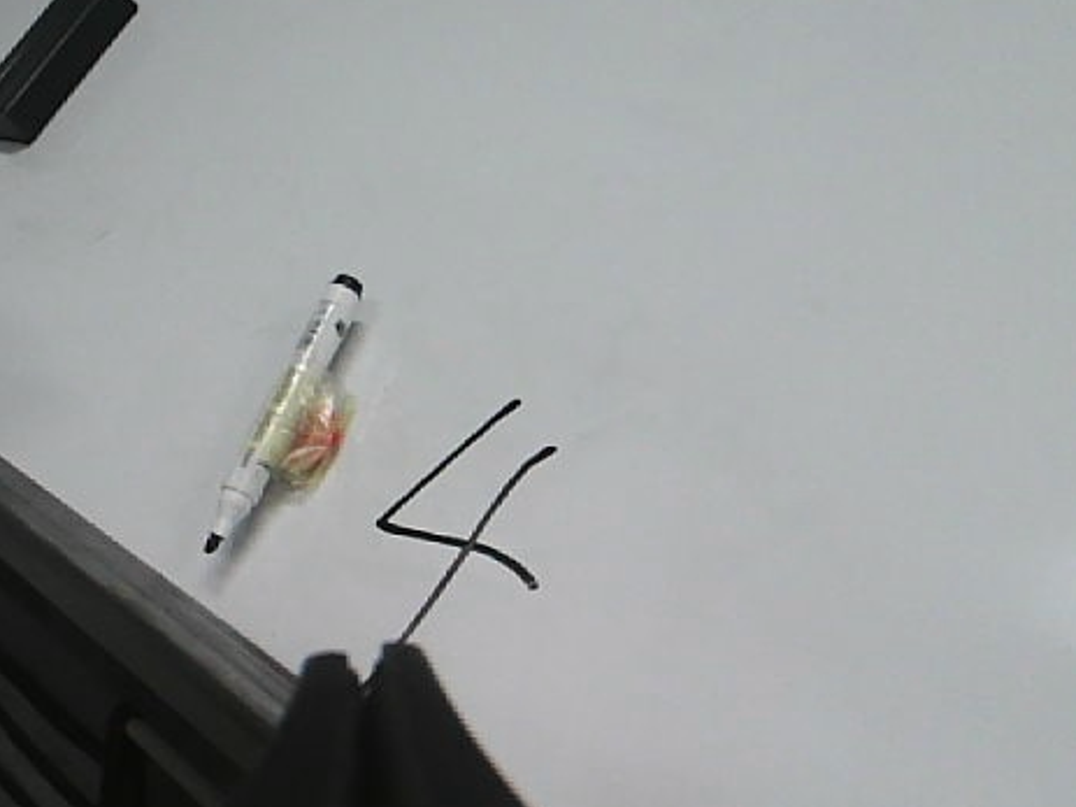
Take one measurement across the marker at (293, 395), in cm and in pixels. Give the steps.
Actual size ~ 12.6 cm
Opposite edges: (211, 552), (355, 279)
Size in pixels = sqrt((355 - 211)**2 + (552 - 279)**2) = 309 px
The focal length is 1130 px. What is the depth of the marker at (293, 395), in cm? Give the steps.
Depth = focal length * actual size / size in pixels = 1130 * 12.6 / 309 = 46.1 cm
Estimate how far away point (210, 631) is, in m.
0.427
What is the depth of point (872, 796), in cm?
30.0
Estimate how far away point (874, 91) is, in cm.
42.7
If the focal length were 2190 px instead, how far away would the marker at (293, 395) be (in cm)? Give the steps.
Depth = focal length * actual size / size in pixels = 2190 * 12.6 / 309 = 89.3 cm
